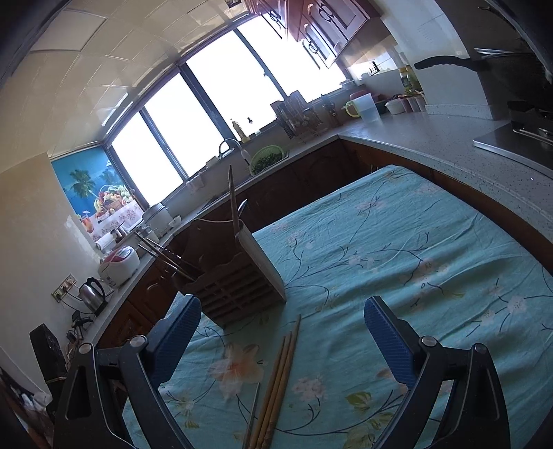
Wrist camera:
i need the depth for the spot at pixel (136, 265)
A: 204.4 cm B: 117.3 cm
Answer: B: 117.3 cm
Distance of the spot at pixel (192, 362) from camera < 20 cm?
A: No B: Yes
Answer: A: No
Which is more close to camera, the spot at pixel (235, 277) or the spot at pixel (351, 74)?
A: the spot at pixel (351, 74) B: the spot at pixel (235, 277)
Answer: B: the spot at pixel (235, 277)
How do the spot at pixel (102, 203) and the spot at pixel (274, 286) compare, which is closer to the camera?
A: the spot at pixel (102, 203) B: the spot at pixel (274, 286)
Answer: B: the spot at pixel (274, 286)
